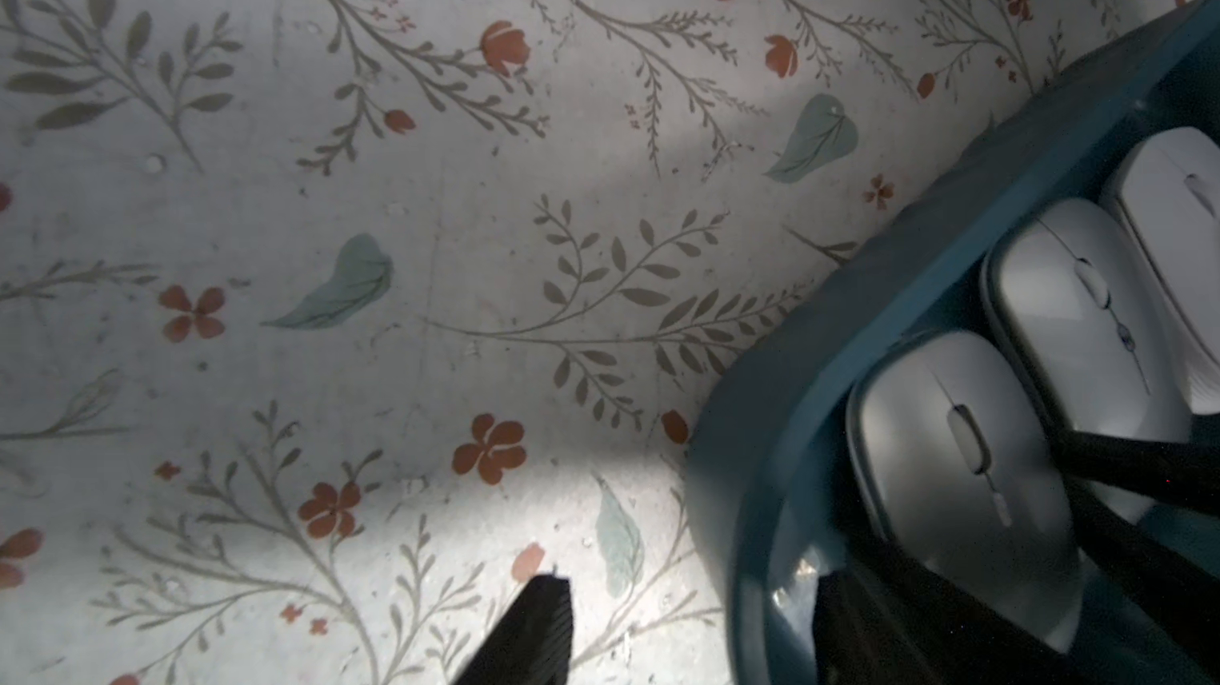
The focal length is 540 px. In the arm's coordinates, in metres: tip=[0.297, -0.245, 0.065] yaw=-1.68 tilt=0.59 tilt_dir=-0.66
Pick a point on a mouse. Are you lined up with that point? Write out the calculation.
Mouse: pixel (961, 486)
Spot straight below the gripper: (621, 500)
Offset right in the picture ~ 0.077 m
Offset up in the picture ~ 0.006 m
Picture right, in the arm's axes = (cos(yaw), sin(yaw)) = (cos(-1.68), sin(-1.68)) = (-0.109, -0.994)
Picture up, in the arm's axes = (-sin(yaw), cos(yaw)) = (0.994, -0.109)
Move = offset right * picture right + offset up * picture up = 0.077 * (-0.109, -0.994) + 0.006 * (0.994, -0.109) = (-0.002, -0.077) m
New position = tip + move = (0.297, -0.245) + (-0.002, -0.077) = (0.295, -0.322) m
Distance to move = sqrt((-0.002)**2 + (-0.077)**2) = 0.077 m
Lined up (within 0.02 m)? 0.077 >= 0.02, so no
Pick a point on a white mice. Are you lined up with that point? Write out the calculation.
White mice: pixel (1174, 193)
Spot straight below the gripper: (621, 500)
Offset right in the picture ~ 0.175 m
Offset up in the picture ~ 0.082 m
Picture right, in the arm's axes = (cos(yaw), sin(yaw)) = (cos(-1.68), sin(-1.68)) = (-0.109, -0.994)
Picture up, in the arm's axes = (-sin(yaw), cos(yaw)) = (0.994, -0.109)
Move = offset right * picture right + offset up * picture up = 0.175 * (-0.109, -0.994) + 0.082 * (0.994, -0.109) = (0.062, -0.183) m
New position = tip + move = (0.297, -0.245) + (0.062, -0.183) = (0.359, -0.428) m
Distance to move = sqrt(0.062**2 + (-0.183)**2) = 0.193 m
Lined up (within 0.02 m)? 0.193 >= 0.02, so no
